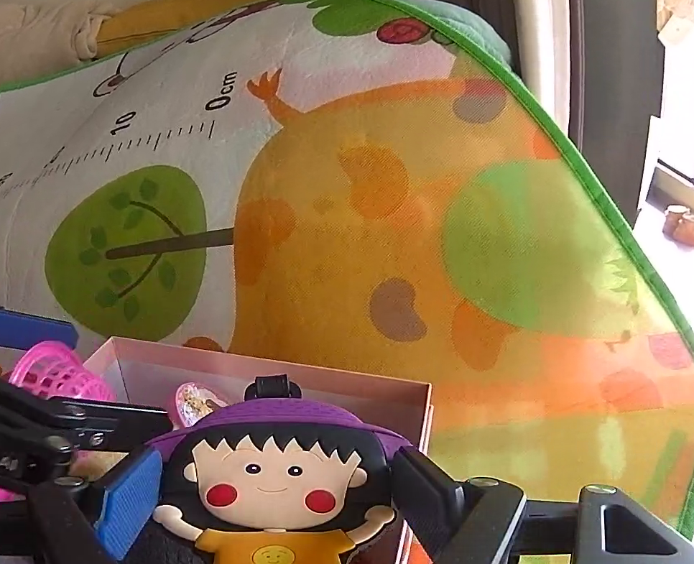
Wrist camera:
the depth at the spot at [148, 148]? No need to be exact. 41 centimeters.
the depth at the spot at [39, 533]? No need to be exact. 6 centimeters.
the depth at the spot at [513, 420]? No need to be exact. 31 centimeters.
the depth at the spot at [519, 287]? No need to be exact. 33 centimeters.
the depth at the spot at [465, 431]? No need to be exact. 31 centimeters.
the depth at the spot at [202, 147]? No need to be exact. 39 centimeters.
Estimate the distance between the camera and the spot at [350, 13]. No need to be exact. 44 centimeters.
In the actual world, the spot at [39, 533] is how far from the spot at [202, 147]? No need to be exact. 36 centimeters.
